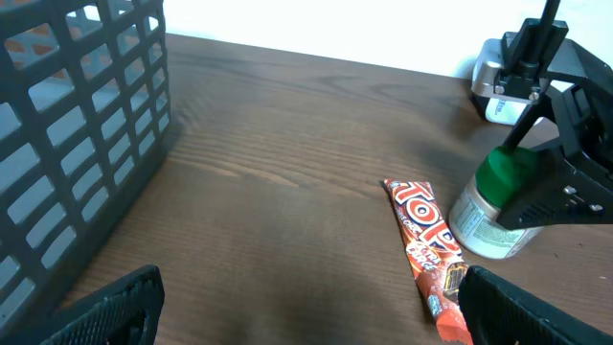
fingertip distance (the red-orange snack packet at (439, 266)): 0.188 m
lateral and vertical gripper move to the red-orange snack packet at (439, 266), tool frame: right: 0.105 m / down: 0.102 m
